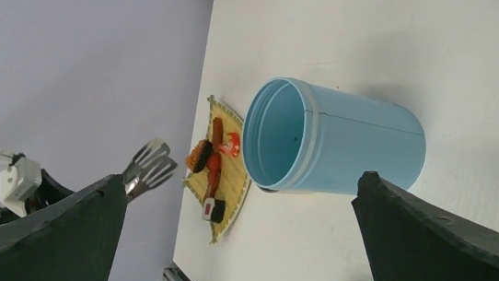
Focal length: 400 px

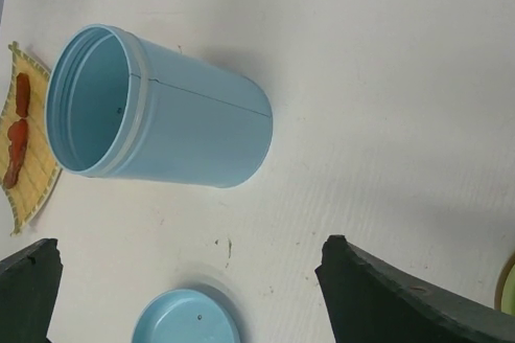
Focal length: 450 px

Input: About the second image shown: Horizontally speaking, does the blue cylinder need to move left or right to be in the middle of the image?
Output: Right
